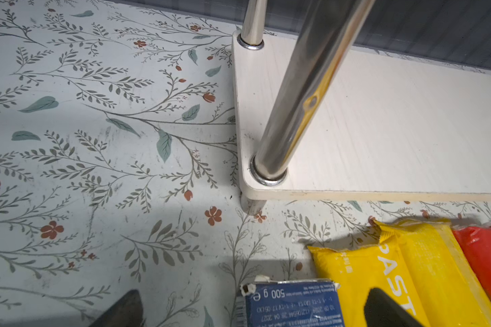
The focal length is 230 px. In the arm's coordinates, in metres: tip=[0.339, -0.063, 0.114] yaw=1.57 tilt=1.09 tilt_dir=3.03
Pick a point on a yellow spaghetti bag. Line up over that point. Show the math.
Yellow spaghetti bag: at (466, 324)
Going straight down, the gripper lands at: (226, 318)
Error right in the picture ≈ 0.194 m
Error up in the picture ≈ -0.005 m
Picture right, in the arm's axes = (cos(yaw), sin(yaw)) = (cos(1.57), sin(1.57)) = (0.001, 1.000)
Picture up, in the arm's axes = (-sin(yaw), cos(yaw)) = (-1.000, 0.001)
Move = error right × picture right + error up × picture up = 0.194 × (0.001, 1.000) + (-0.005) × (-1.000, 0.001) = (0.005, 0.194) m
New position = tip + move = (0.339, -0.063) + (0.005, 0.194) = (0.344, 0.131) m
Distance to move = √(0.005² + 0.194²) = 0.194 m
Already lined up (within 0.02 m)? 0.194 ≥ 0.02, so no
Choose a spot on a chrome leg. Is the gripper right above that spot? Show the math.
Chrome leg: at (338, 13)
Going straight down, the gripper lands at: (226, 318)
Error right in the picture ≈ 0.016 m
Error up in the picture ≈ 0.077 m
Picture right, in the arm's axes = (cos(yaw), sin(yaw)) = (cos(1.57), sin(1.57)) = (0.001, 1.000)
Picture up, in the arm's axes = (-sin(yaw), cos(yaw)) = (-1.000, 0.001)
Move = error right × picture right + error up × picture up = 0.016 × (0.001, 1.000) + 0.077 × (-1.000, 0.001) = (-0.077, 0.016) m
New position = tip + move = (0.339, -0.063) + (-0.077, 0.016) = (0.262, -0.047) m
Distance to move = √((-0.077)² + 0.016²) = 0.079 m
Lined up (within 0.02 m)? 0.079 ≥ 0.02, so no
